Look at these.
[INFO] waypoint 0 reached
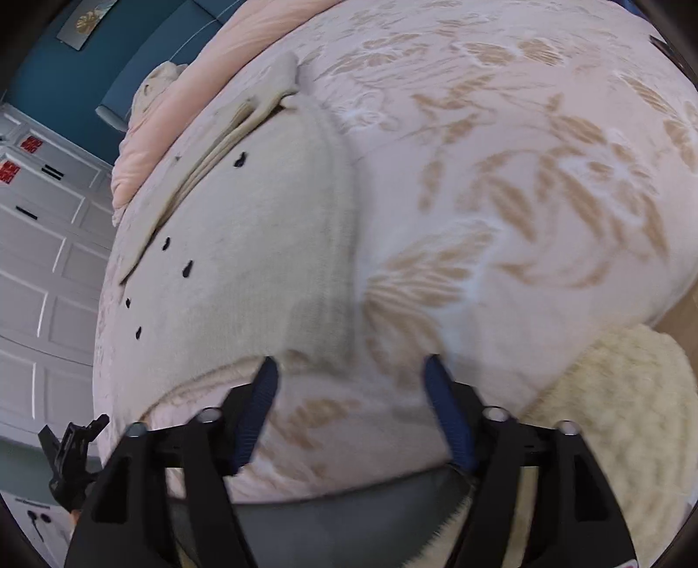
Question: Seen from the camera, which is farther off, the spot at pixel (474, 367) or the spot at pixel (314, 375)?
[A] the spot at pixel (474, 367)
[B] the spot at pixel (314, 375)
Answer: B

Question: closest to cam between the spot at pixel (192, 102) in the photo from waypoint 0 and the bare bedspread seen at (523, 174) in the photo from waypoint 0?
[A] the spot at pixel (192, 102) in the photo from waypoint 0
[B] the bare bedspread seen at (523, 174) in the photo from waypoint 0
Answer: B

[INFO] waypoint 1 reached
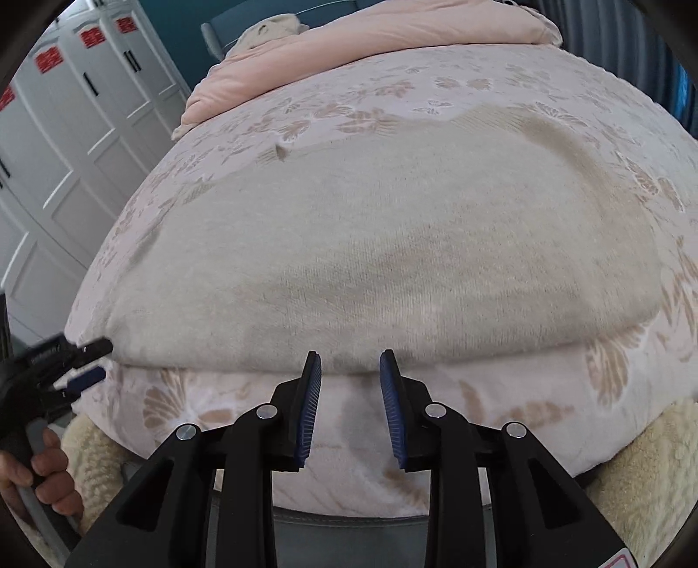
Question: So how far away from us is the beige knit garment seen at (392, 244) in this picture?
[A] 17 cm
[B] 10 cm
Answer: A

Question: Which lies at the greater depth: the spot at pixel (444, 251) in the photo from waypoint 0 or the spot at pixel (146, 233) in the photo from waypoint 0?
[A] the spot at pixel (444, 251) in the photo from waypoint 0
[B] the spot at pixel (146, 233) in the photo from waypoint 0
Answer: B

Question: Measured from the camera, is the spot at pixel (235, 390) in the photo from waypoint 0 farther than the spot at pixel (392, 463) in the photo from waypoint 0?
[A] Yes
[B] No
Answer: B

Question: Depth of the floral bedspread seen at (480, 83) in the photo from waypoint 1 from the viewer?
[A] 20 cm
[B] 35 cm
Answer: B

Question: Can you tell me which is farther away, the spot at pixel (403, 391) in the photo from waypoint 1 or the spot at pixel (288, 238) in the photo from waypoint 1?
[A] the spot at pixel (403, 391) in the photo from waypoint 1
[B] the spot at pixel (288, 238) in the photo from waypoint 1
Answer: B

